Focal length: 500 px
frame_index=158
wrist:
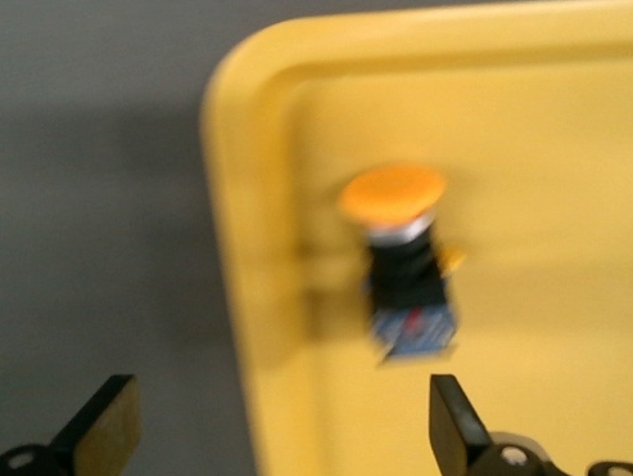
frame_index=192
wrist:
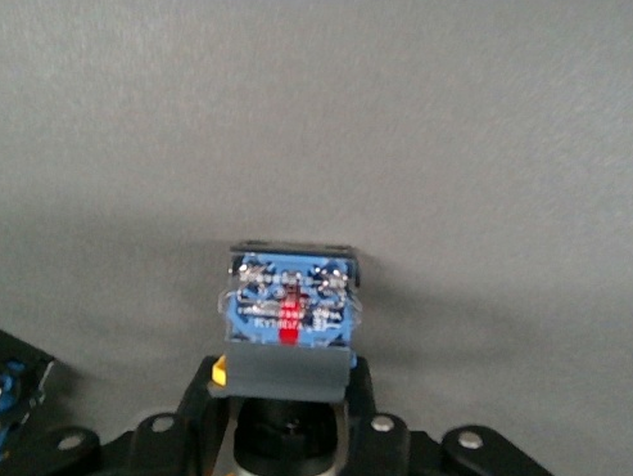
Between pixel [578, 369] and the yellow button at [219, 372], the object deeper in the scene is pixel [578, 369].
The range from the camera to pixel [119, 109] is 15.9cm.
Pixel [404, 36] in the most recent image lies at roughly 15.3cm from the camera.
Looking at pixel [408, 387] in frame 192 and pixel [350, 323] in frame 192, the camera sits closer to pixel [350, 323] in frame 192.
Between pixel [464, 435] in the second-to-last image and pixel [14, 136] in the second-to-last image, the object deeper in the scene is pixel [14, 136] in the second-to-last image.
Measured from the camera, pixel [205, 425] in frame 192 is 13.4cm away.
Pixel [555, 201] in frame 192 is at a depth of 15.7cm.
